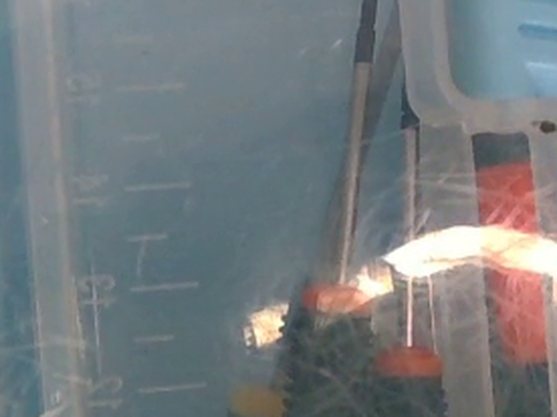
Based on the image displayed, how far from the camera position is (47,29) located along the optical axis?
0.646 ft

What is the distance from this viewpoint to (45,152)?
192mm

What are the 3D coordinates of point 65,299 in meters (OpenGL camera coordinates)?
(-0.051, -0.022, -0.186)

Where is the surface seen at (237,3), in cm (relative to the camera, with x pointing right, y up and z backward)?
(-1.1, 5.3, -20.4)

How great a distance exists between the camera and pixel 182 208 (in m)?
0.19

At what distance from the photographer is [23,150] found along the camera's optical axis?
19.2 centimetres

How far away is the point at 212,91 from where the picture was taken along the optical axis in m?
0.20

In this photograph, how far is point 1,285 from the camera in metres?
0.19

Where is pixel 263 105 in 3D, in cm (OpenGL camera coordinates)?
(-0.4, 2.6, -20.0)

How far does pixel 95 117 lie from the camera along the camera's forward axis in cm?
19.5

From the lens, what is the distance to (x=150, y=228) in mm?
192

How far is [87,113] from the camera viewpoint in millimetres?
195
